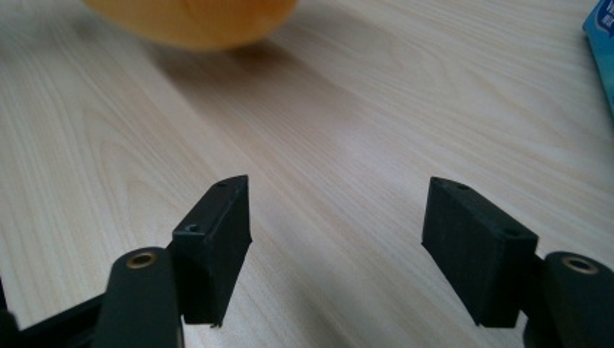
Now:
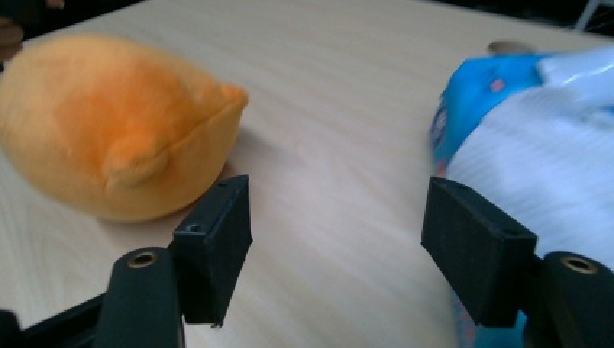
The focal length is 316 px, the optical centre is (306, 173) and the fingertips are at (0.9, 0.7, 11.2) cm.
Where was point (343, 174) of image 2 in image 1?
[459, 78]
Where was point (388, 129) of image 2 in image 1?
[518, 27]
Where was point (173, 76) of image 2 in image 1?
out of view
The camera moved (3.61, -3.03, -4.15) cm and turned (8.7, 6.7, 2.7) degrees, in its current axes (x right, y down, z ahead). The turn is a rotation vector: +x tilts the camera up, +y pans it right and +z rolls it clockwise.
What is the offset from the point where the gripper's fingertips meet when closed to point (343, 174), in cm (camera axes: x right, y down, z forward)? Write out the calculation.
Match in image 1: (459, 78)
Lens distortion: small
Corrected for the turn = (459, 78) rotated by (-8.7, -6.7, -2.7) degrees = (408, 126)
Shift in x = 408 - 343 = 65 px
Pixels from centre = 408 - 306 = 102 px
Depth = (focal length × move right - pixels from centre × move ahead) / shift = (316 × 3.61 - 102 × (-4.15)) / 65 = (1140.76 - (-423.3)) / 65 = 1564.06 / 65 = 24.1 cm
Right of the camera = (x - centre x) × depth / focal length = (343 - 306) × 24.1 / 316 = 2.8 cm
Down from the camera = (y - centre y) × depth / focal length = (174 - 173) × 24.1 / 316 = 0.1 cm
Offset = (right, down, depth) - fingertips = (2.8, 0.1, 24.1) - (0.9, 0.7, 11.2) = (1.9, -0.6, 12.9) cm
Between the fingers? no
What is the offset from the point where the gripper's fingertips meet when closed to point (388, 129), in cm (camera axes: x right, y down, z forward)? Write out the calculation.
Match in image 1: (518, 27)
Lens distortion: small
Corrected for the turn = (518, 27) rotated by (-8.7, -6.7, -2.7) degrees = (453, 81)
Shift in x = 453 - 388 = 65 px
Pixels from centre = 453 - 306 = 147 px
Depth = (focal length × move right - pixels from centre × move ahead) / shift = (316 × 3.61 - 147 × (-4.15)) / 65 = (1140.76 - (-610.05)) / 65 = 1750.81 / 65 = 26.9 cm
Right of the camera = (x - centre x) × depth / focal length = (388 - 306) × 26.9 / 316 = 7.0 cm
Down from the camera = (y - centre y) × depth / focal length = (129 - 173) × 26.9 / 316 = -3.7 cm
Offset = (right, down, depth) - fingertips = (7.0, -3.7, 26.9) - (0.9, 0.7, 11.2) = (6.1, -4.4, 15.7) cm
Between the fingers? no
